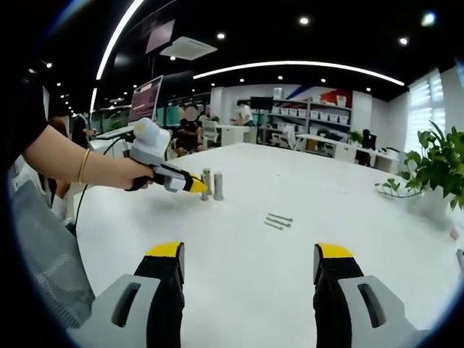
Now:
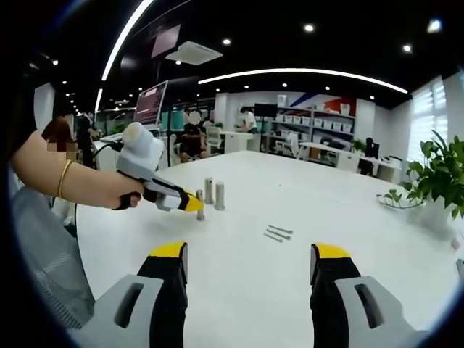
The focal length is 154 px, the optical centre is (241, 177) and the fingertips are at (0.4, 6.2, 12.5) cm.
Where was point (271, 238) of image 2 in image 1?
[271, 226]
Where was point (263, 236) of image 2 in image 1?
[263, 224]
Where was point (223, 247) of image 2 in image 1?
[223, 236]
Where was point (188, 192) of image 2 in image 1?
[193, 175]
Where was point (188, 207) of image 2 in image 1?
[193, 189]
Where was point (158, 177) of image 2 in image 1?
[166, 163]
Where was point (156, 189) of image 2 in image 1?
[164, 173]
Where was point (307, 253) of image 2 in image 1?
[310, 251]
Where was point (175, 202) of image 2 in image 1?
[180, 184]
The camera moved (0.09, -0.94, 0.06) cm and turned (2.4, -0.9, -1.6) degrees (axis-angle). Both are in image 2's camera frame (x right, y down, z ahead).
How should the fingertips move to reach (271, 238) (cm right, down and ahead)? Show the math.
In image 1: (271, 226)
Lens distortion: small
Without the rotation = (271, 226) rotated by (-2.4, 0.9, 1.6) degrees = (272, 234)
Parallax in y = 234 − 238 = -4 px, too small to triangulate
Depth ≈ 27.0 cm
Right of the camera ≈ 5.6 cm
Down from the camera ≈ 11.6 cm
From the fingertips = (right, down, depth) − fingertips = (5.6, 11.6, 27.0) − (0.4, 6.2, 12.5) = (5.2, 5.4, 14.5) cm
If I closed now, would that point be between the fingertips? no
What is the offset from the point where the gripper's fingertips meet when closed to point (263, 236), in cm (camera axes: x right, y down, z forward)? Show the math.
In image 1: (263, 224)
Lens distortion: small
Without the rotation = (263, 224) rotated by (-2.4, 0.9, 1.6) degrees = (264, 232)
Parallax in y = 232 − 236 = -4 px, too small to triangulate
Depth ≈ 27.5 cm
Right of the camera ≈ 4.2 cm
Down from the camera ≈ 11.3 cm
From the fingertips = (right, down, depth) − fingertips = (4.2, 11.3, 27.5) − (0.4, 6.2, 12.5) = (3.8, 5.1, 15.0) cm
If I closed now, would that point be between the fingertips? no
